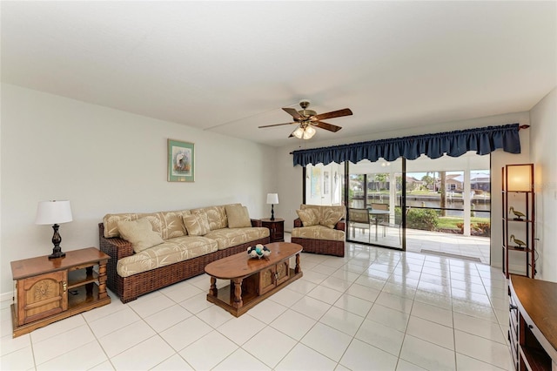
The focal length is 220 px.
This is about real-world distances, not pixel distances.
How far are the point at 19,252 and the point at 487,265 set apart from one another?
6.67 m

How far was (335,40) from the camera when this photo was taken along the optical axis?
1760 millimetres

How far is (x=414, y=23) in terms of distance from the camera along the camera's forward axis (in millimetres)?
1576

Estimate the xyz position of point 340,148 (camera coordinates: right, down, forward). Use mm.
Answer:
(1430, -850, 5141)

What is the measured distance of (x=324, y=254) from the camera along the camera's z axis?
4277 mm

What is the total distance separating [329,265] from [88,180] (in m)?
3.81

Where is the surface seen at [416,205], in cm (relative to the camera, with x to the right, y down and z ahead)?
(383, 54, 621)

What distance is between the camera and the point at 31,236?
2.70 meters

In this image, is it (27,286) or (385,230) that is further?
(385,230)

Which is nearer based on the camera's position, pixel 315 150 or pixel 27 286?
pixel 27 286

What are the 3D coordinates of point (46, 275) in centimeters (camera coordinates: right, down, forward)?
(-224, 87, 216)

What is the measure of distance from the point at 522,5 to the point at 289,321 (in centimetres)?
296

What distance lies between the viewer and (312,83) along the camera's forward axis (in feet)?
8.17

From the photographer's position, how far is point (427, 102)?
3.07 meters

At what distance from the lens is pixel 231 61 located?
6.75ft

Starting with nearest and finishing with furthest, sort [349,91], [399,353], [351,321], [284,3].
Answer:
[284,3] < [399,353] < [351,321] < [349,91]

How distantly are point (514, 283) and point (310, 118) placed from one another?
2321 millimetres

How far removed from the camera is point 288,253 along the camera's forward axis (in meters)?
2.99

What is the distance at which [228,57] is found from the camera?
201 cm

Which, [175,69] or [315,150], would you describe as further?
[315,150]

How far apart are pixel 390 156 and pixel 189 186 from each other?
405cm

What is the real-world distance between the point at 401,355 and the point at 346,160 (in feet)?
12.9

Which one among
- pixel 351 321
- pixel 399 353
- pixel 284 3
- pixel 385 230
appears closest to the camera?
pixel 284 3
